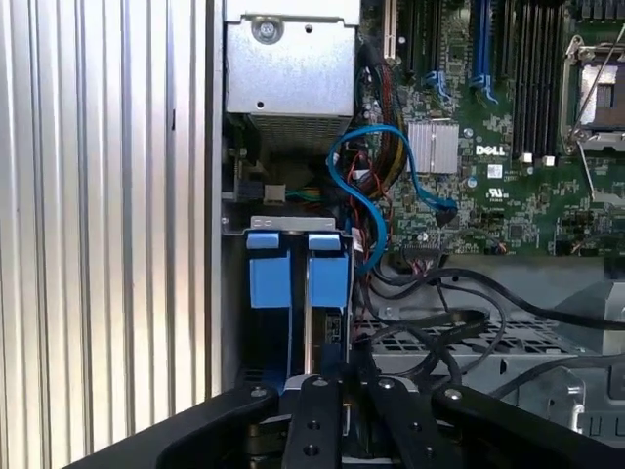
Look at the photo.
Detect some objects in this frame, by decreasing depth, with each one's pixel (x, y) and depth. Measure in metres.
- corrugated metal panel: [103, 329], 0.351 m
- green motherboard: [535, 208], 0.347 m
- black cable: [403, 279], 0.338 m
- black memory slot: [520, 125], 0.337 m
- black memory slot: [556, 42], 0.334 m
- silver heat sink: [434, 144], 0.331 m
- black memory slot: [506, 29], 0.326 m
- black cable: [500, 333], 0.298 m
- black cable: [594, 362], 0.238 m
- silver metal power supply: [290, 64], 0.187 m

